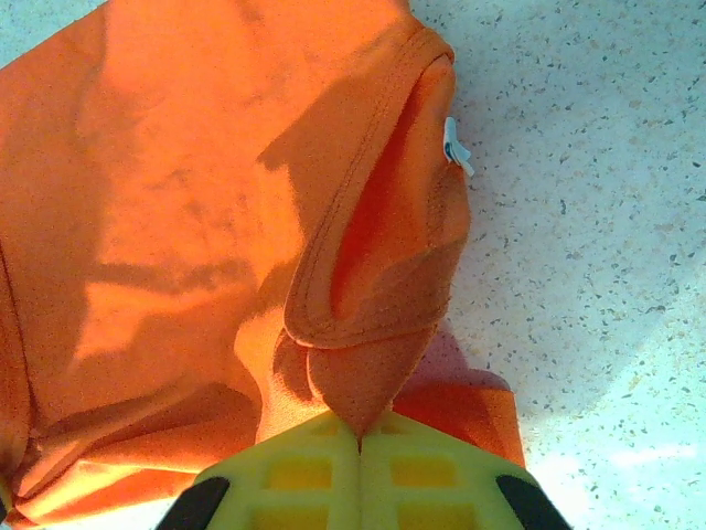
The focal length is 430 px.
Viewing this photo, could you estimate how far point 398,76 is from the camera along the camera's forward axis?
8.74 inches

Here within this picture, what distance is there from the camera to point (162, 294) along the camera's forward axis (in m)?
0.32

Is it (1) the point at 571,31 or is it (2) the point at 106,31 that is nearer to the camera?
(1) the point at 571,31

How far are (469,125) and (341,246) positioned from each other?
10.6 centimetres

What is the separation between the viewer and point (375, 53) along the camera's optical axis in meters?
0.24

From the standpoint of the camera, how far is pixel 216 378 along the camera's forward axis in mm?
296

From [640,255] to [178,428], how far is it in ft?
0.99

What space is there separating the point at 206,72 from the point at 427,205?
0.20 metres

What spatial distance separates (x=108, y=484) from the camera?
0.31 m

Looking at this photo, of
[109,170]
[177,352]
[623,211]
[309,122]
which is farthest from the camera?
[109,170]

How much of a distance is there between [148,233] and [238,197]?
0.08m

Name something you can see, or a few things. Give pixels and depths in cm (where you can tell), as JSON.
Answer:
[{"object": "white tag", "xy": [457, 144]}, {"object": "collar", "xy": [375, 221], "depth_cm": 19.7}, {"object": "t-shirt", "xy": [166, 199], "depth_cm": 31.5}]

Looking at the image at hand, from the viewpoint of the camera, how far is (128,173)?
32.7 cm

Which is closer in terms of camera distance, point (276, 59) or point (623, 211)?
point (623, 211)

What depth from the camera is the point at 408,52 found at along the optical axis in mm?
222

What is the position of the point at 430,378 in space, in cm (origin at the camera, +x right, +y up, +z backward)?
(4.4, -6.2, -24.8)

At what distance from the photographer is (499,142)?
0.751 feet

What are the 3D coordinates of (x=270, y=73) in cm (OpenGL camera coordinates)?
(-5.3, 12.5, -27.4)
